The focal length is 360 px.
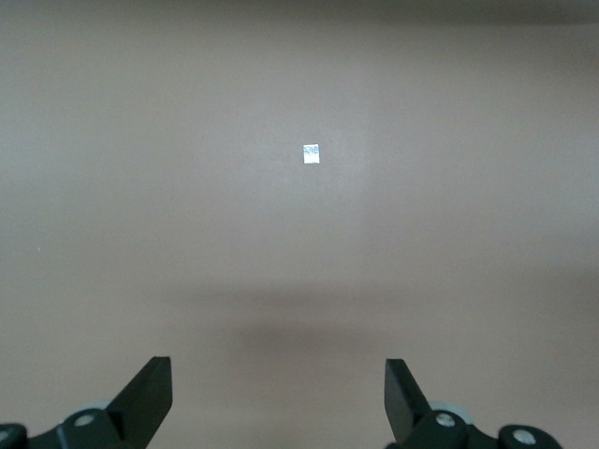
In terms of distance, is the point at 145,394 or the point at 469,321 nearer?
the point at 145,394

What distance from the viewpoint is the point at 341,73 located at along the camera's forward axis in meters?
0.573

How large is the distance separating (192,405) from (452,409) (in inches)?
17.23

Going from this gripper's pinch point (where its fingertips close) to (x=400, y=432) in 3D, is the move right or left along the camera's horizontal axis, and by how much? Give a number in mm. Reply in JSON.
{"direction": "right", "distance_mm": 45}

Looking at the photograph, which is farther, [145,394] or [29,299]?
[29,299]

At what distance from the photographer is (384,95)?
1.886 feet

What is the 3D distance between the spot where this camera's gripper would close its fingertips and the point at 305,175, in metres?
0.446

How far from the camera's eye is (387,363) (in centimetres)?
15.0

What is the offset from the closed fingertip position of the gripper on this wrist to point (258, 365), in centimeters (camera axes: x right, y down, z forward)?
(-6.3, 16.7, 44.2)

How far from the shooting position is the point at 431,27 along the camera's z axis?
0.567 m

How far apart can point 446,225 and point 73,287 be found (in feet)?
2.053

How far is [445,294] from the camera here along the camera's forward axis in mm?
595

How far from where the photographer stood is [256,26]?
22.40 inches

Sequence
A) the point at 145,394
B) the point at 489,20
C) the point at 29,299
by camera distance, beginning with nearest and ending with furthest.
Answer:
1. the point at 145,394
2. the point at 489,20
3. the point at 29,299

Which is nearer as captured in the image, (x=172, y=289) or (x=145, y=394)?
(x=145, y=394)

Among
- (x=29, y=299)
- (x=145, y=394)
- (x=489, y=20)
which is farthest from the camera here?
(x=29, y=299)

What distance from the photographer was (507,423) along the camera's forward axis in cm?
60.8

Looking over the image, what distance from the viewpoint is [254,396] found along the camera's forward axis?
24.02 inches

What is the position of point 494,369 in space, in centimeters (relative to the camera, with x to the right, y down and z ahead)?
(32.2, 23.7, 60.3)

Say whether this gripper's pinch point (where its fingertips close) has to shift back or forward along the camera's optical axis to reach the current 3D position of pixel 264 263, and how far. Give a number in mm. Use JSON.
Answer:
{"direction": "forward", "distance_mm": 430}

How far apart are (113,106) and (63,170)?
13.5 cm

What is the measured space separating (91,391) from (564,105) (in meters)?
0.912

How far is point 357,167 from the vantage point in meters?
0.583

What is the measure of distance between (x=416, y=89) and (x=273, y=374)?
522 millimetres

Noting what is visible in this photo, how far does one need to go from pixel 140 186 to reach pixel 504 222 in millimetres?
595

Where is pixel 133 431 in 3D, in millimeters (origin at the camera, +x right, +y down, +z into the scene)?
(-55, 66, 118)

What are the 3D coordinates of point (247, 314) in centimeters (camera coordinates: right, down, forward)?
(-9.1, 14.3, 60.1)
